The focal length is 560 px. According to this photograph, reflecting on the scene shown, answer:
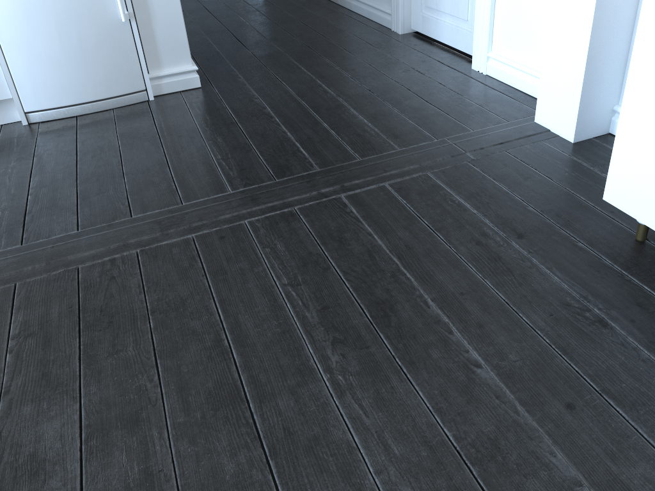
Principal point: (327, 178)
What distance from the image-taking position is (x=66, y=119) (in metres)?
2.77

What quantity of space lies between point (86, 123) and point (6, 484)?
1889 mm

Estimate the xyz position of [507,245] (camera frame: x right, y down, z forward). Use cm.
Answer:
(53, 20, 165)

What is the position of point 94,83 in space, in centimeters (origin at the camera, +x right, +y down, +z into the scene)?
(-113, -46, 275)

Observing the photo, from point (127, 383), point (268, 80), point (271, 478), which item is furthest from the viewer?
point (268, 80)

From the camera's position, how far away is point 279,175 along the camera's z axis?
2119 millimetres

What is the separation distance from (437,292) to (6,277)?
1.27 meters

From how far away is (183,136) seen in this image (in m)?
2.49

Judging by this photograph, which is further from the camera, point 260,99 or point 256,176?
point 260,99

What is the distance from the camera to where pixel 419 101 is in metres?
2.64

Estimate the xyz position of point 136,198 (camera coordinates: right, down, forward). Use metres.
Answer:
(-0.69, 0.07, 2.04)

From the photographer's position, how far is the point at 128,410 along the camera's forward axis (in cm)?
124

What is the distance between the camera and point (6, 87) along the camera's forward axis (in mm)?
2637

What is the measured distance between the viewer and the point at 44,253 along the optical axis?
1.77 meters

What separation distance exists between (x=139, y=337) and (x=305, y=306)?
43 centimetres

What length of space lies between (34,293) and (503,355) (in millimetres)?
1287

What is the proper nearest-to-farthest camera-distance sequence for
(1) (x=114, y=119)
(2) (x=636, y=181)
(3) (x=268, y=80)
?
(2) (x=636, y=181) → (1) (x=114, y=119) → (3) (x=268, y=80)

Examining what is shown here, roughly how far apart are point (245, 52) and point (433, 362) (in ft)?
8.69

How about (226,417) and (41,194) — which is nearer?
(226,417)

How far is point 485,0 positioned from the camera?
2.74 meters

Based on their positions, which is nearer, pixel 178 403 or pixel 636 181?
pixel 178 403

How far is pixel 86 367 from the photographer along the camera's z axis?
1357mm

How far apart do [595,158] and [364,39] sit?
190cm
